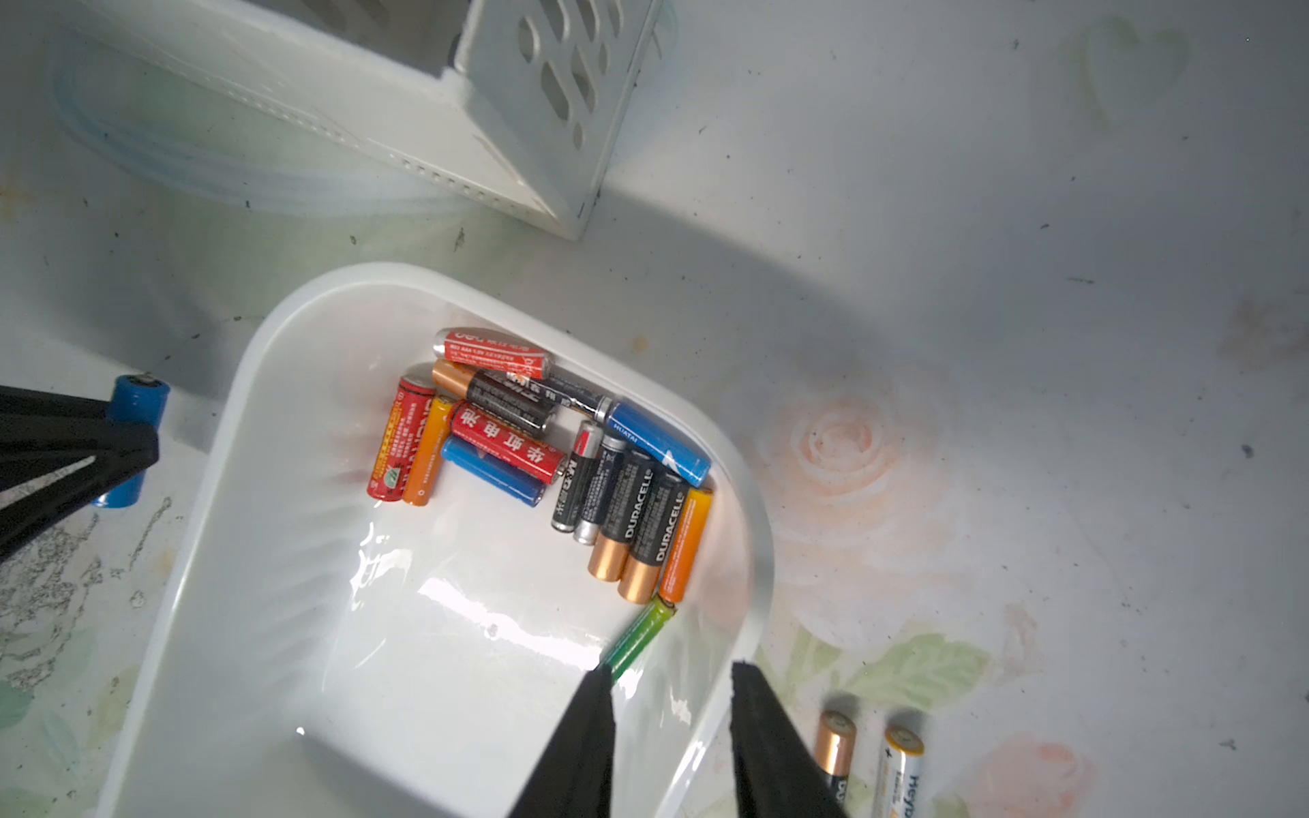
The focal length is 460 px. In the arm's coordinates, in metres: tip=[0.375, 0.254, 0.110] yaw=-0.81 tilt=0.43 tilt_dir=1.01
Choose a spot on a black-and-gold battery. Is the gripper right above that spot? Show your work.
Black-and-gold battery: pixel (661, 518)
Going straight down, the gripper lands at: (684, 546)
Error right in the image: about -0.008 m
Error up in the image: about 0.010 m
Image right, in the arm's axes = (cos(yaw), sin(yaw)) = (cos(-0.81), sin(-0.81)) = (0.689, -0.724)
Image up, in the arm's axes = (-sin(yaw), cos(yaw)) = (0.724, 0.689)
Move = error right * image right + error up * image up = -0.008 * (0.689, -0.724) + 0.010 * (0.724, 0.689) = (0.002, 0.013) m
Goal = tip + move = (0.375, 0.254) + (0.002, 0.013) = (0.377, 0.267) m
Length of the move = sqrt(0.002^2 + 0.013^2) = 0.013 m
Lined up (within 0.02 m)? 0.013 < 0.02, so yes
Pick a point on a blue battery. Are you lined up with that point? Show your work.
Blue battery: pixel (461, 452)
Going straight down, the gripper lands at: (684, 546)
Error right in the image: about -0.090 m
Error up in the image: about 0.033 m
Image right, in the arm's axes = (cos(yaw), sin(yaw)) = (cos(-0.81), sin(-0.81)) = (0.689, -0.724)
Image up, in the arm's axes = (-sin(yaw), cos(yaw)) = (0.724, 0.689)
Move = error right * image right + error up * image up = -0.090 * (0.689, -0.724) + 0.033 * (0.724, 0.689) = (-0.038, 0.088) m
Goal = tip + move = (0.375, 0.254) + (-0.038, 0.088) = (0.337, 0.342) m
Length of the move = sqrt((-0.038)^2 + 0.088^2) = 0.096 m
Lined up (within 0.02 m)? 0.096 >= 0.02, so no
